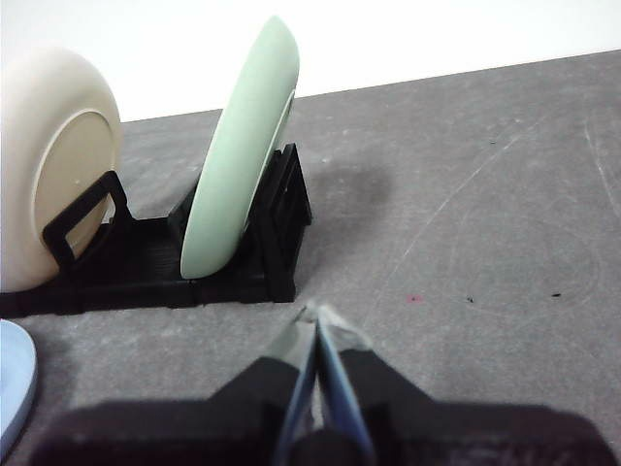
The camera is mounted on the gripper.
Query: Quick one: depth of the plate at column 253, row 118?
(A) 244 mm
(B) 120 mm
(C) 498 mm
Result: (A) 244 mm
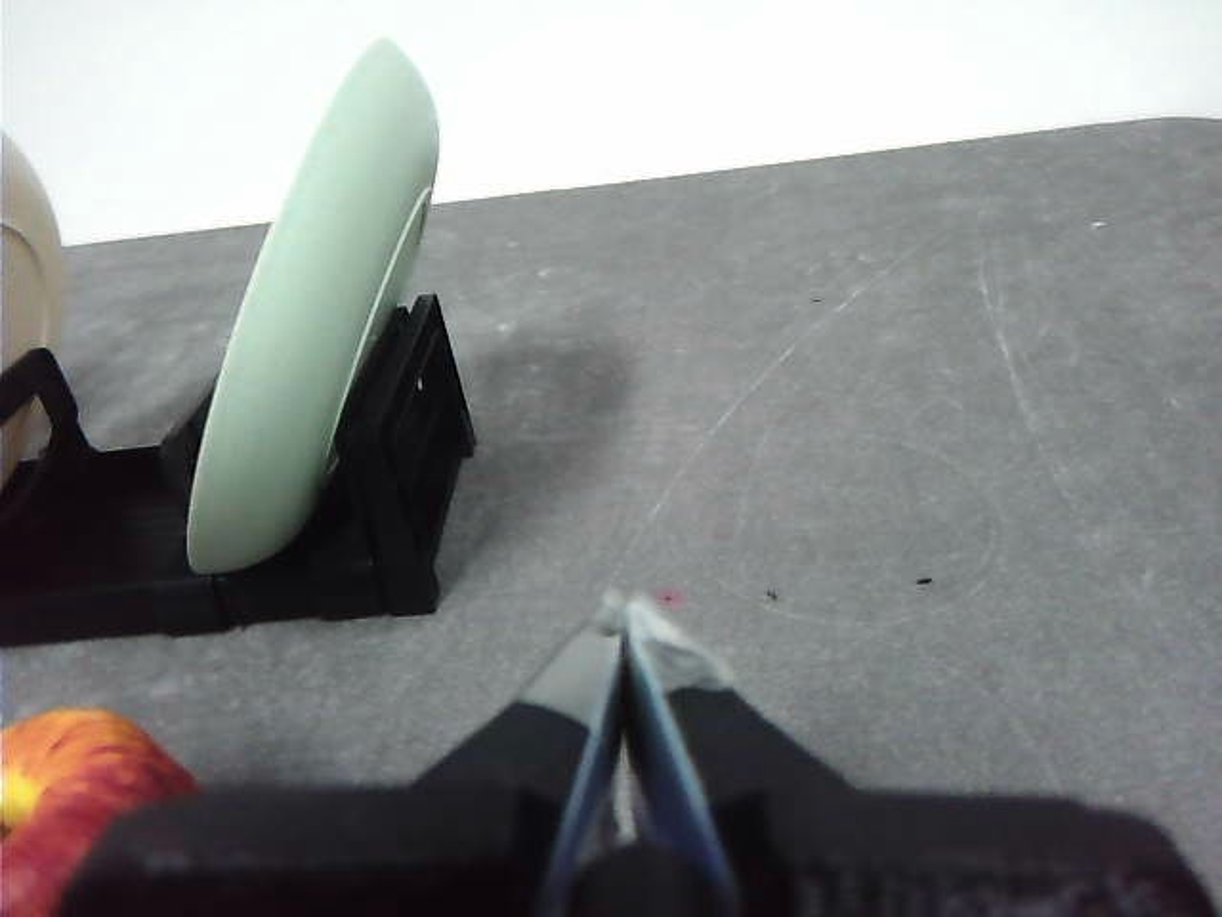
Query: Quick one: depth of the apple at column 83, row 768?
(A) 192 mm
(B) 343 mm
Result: (A) 192 mm
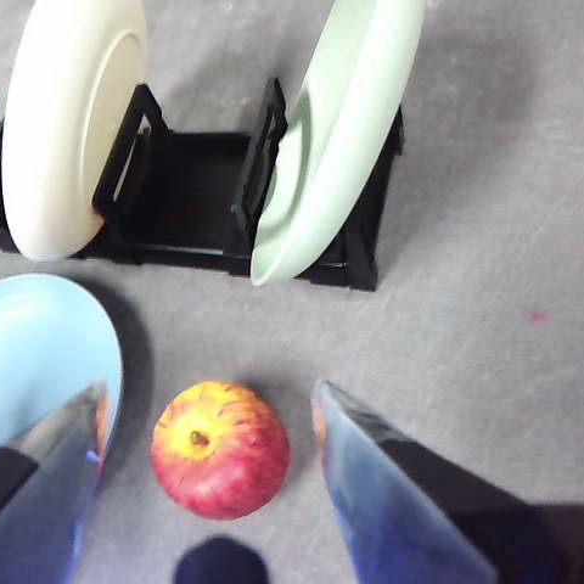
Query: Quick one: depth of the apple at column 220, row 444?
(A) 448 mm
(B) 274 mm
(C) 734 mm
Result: (B) 274 mm
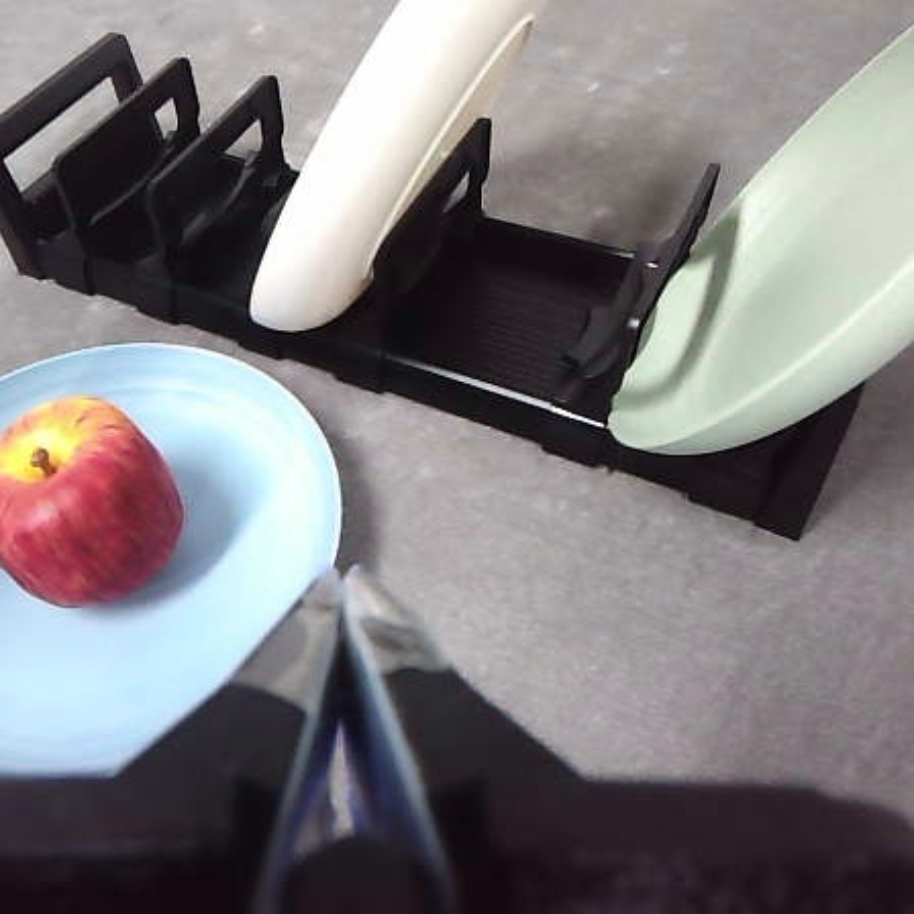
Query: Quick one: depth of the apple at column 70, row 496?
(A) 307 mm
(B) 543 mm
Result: (A) 307 mm
